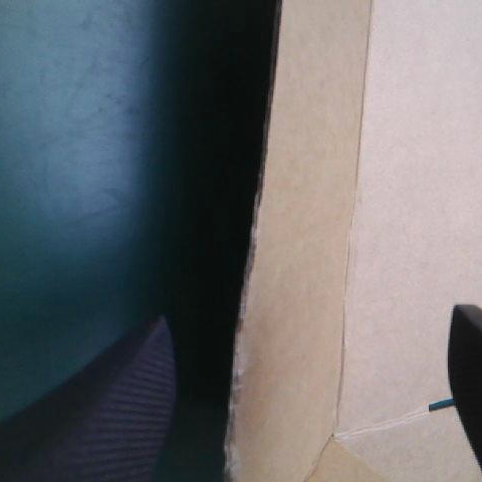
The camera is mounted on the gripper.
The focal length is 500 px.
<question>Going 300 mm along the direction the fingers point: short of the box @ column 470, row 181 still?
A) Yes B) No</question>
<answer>B)</answer>
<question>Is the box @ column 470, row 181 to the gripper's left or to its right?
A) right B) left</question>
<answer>A)</answer>
